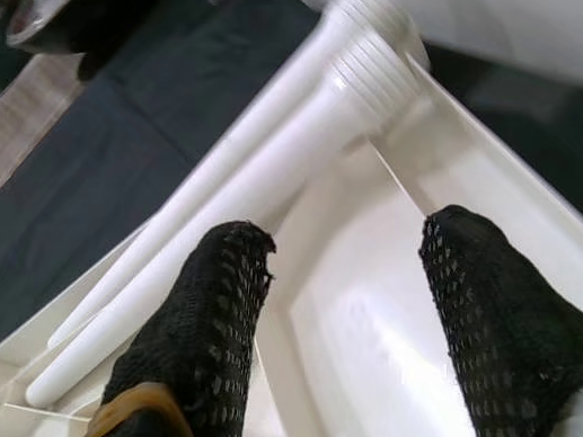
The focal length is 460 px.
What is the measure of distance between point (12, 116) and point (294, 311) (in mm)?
944

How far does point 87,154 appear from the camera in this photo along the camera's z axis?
60.8 centimetres

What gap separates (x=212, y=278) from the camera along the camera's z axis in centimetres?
7.6

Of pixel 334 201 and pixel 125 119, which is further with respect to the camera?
pixel 125 119

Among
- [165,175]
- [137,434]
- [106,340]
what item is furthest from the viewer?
[165,175]

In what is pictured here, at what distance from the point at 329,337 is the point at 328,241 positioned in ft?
0.188

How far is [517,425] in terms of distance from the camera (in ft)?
0.200

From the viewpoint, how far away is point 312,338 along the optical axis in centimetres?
26.3

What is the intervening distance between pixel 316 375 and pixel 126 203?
0.320 metres

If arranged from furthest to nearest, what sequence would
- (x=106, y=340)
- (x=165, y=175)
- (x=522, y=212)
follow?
(x=165, y=175) → (x=106, y=340) → (x=522, y=212)

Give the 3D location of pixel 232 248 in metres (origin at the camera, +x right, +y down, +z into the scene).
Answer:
(-0.011, 0.006, 0.087)

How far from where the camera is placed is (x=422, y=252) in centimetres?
10.6

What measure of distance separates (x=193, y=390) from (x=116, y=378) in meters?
0.011

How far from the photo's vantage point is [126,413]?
5.8cm

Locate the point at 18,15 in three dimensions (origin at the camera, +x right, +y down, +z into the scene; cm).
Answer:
(-49.4, -36.9, 83.5)

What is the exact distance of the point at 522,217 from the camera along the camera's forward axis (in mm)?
214

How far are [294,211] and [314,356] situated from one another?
0.283 feet

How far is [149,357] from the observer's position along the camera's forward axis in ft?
0.204

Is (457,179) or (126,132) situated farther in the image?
(126,132)

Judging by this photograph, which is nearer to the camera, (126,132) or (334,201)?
(334,201)

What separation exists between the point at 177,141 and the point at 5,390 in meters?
0.275

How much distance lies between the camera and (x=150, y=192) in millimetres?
468

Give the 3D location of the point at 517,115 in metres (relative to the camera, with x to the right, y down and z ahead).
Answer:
(0.132, -0.061, 0.263)
